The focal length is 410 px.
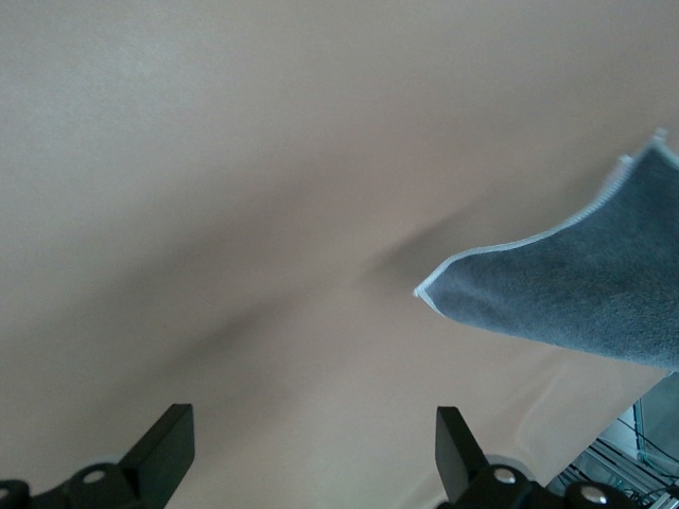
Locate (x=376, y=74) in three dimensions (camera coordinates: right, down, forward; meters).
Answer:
(0.036, -0.201, 0.446)

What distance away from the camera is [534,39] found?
51.8cm

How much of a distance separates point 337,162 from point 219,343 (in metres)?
0.24

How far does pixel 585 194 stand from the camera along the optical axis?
2.097ft

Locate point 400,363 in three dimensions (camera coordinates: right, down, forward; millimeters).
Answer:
(80, 145, 573)

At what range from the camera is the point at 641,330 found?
280mm

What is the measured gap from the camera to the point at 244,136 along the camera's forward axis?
0.41 meters

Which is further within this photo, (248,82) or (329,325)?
(329,325)

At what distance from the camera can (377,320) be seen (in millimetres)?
536

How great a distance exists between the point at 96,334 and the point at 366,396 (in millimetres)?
339

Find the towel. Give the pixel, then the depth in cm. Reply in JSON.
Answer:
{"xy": [573, 280], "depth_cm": 30.3}

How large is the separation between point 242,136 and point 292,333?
0.23 meters

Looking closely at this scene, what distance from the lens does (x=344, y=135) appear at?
0.45 m

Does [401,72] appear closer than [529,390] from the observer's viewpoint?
Yes

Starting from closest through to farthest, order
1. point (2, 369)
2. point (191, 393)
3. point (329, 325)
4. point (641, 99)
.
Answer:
1. point (2, 369)
2. point (191, 393)
3. point (329, 325)
4. point (641, 99)

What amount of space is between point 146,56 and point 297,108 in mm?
142

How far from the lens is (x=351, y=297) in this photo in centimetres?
51.1

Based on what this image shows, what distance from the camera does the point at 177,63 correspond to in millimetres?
365
